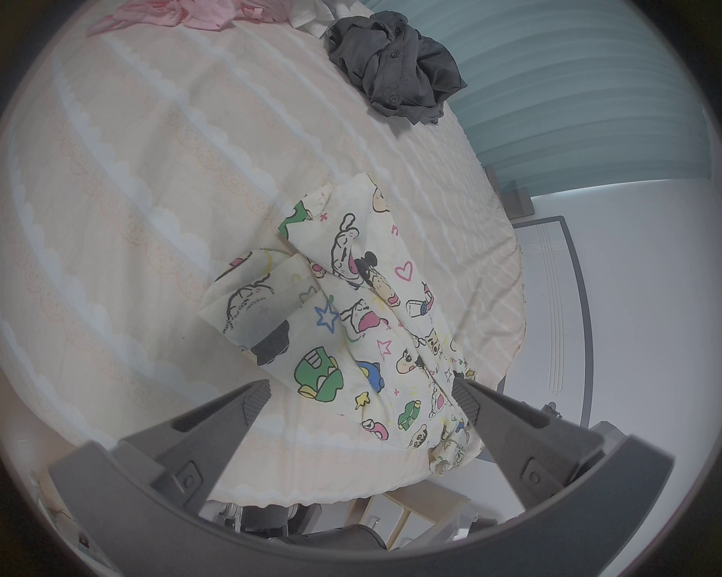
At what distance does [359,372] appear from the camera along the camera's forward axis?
17.4 cm

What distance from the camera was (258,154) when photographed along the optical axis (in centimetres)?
13.5

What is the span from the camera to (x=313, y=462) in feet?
0.476

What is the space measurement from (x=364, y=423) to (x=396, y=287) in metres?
0.148

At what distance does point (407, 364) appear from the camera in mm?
226

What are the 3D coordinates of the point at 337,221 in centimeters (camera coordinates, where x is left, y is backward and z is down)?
(1.7, -14.1, -5.0)

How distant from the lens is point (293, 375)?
0.135 m

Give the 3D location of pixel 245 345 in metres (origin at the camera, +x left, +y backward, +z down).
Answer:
(0.078, -0.116, 0.038)

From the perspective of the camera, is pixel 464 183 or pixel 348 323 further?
pixel 464 183

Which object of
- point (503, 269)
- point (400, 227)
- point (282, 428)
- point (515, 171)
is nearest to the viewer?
point (282, 428)

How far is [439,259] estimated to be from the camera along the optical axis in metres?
0.336

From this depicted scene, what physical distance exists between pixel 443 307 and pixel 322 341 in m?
0.258

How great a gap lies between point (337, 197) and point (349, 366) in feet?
0.476

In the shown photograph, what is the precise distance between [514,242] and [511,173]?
0.957 meters

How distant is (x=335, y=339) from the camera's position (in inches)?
6.43

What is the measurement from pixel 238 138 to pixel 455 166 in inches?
24.40

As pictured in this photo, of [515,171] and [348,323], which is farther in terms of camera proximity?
[515,171]

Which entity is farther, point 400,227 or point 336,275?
point 400,227

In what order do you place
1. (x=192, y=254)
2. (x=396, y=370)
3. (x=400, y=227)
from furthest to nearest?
(x=400, y=227), (x=396, y=370), (x=192, y=254)

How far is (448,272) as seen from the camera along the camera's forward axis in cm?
35.8

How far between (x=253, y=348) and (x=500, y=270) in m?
0.797

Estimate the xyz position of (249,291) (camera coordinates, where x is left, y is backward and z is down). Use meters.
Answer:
(0.075, -0.120, 0.002)

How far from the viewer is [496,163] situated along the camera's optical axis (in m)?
1.146
